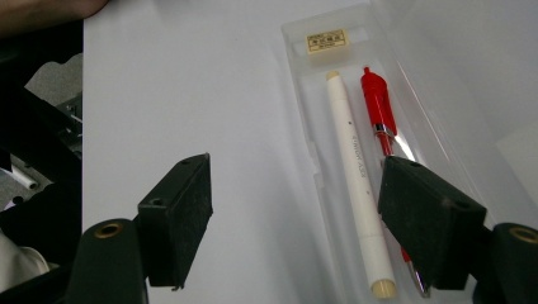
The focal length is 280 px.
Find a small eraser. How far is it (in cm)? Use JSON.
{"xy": [326, 41], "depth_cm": 21.4}
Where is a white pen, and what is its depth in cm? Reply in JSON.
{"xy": [358, 190], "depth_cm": 15.4}
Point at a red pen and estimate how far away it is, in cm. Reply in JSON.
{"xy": [380, 108], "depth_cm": 17.8}
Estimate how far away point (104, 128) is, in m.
0.241
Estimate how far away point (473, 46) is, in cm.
19.9
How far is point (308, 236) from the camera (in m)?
0.160
